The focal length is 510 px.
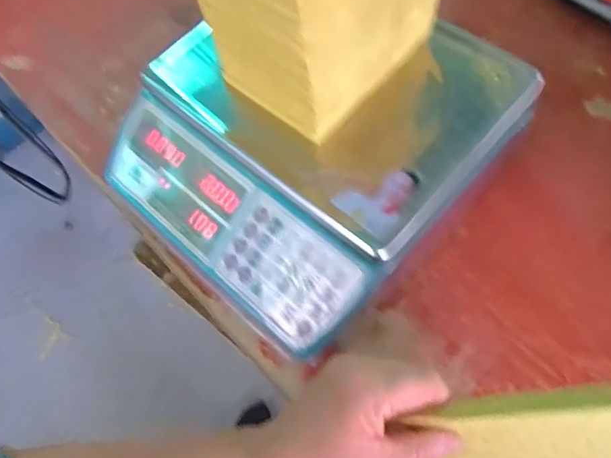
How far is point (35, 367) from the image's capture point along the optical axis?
169.1 cm

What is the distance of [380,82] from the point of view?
1.496 ft

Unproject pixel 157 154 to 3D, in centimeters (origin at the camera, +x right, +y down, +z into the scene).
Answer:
(-14.5, -7.3, 49.8)

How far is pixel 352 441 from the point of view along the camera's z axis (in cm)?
29.4

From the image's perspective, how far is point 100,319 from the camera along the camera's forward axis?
66.51 inches

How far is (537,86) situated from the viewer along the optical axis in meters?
0.448

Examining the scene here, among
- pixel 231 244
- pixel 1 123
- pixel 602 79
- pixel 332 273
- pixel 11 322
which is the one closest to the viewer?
pixel 332 273

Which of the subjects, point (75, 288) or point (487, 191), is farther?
point (75, 288)

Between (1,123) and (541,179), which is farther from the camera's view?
(1,123)

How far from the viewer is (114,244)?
63.72 inches

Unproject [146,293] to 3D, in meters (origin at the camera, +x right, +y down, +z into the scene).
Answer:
(-0.536, 0.215, 1.716)

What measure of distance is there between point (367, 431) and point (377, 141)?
26.7cm

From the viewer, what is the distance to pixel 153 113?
497mm

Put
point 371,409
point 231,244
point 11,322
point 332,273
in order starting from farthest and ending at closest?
point 11,322 → point 231,244 → point 332,273 → point 371,409

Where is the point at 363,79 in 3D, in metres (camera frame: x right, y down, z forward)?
(0.050, -0.127, 0.434)

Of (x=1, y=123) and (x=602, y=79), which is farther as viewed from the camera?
(x=1, y=123)

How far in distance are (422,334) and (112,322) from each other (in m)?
1.476

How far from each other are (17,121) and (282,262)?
1292 mm

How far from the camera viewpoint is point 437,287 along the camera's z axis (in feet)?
1.560

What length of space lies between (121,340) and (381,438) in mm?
1622

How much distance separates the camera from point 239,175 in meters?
0.462

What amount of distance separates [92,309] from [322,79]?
1519 mm

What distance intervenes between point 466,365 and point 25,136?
4.739 ft
